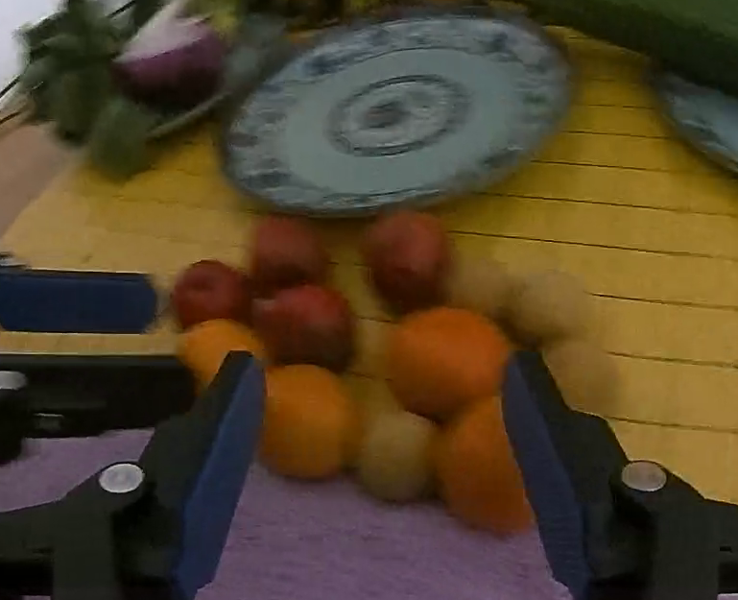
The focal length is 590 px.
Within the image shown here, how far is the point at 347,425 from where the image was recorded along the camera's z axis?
161mm

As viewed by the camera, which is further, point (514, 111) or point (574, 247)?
point (514, 111)

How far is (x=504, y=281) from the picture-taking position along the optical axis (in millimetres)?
184

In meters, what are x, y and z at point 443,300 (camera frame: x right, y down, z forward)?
(0.024, 0.000, 0.188)

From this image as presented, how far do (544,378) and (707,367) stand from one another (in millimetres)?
93

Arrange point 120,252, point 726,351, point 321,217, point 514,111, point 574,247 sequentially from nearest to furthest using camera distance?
1. point 726,351
2. point 574,247
3. point 321,217
4. point 514,111
5. point 120,252

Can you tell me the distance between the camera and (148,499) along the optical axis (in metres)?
0.078

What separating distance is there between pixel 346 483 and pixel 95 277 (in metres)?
0.095

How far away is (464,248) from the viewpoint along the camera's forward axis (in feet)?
0.721

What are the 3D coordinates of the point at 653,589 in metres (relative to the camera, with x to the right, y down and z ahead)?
(0.033, 0.036, 0.058)

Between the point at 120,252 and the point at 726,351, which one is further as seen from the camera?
the point at 120,252

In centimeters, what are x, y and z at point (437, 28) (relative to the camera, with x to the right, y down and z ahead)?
(3.9, -15.5, 31.1)

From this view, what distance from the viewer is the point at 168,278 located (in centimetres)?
25.3

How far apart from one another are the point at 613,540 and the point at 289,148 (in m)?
0.248

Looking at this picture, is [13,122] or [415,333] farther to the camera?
[13,122]

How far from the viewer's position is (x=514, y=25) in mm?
282

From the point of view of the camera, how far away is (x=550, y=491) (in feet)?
0.288

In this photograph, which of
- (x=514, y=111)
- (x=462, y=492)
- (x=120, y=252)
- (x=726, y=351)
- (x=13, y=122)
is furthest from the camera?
(x=13, y=122)

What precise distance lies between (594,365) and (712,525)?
0.088 m

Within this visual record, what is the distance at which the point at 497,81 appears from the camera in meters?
0.273

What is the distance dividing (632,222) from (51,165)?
36.9 centimetres

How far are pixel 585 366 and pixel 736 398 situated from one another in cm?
5.4

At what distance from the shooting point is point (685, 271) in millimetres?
185
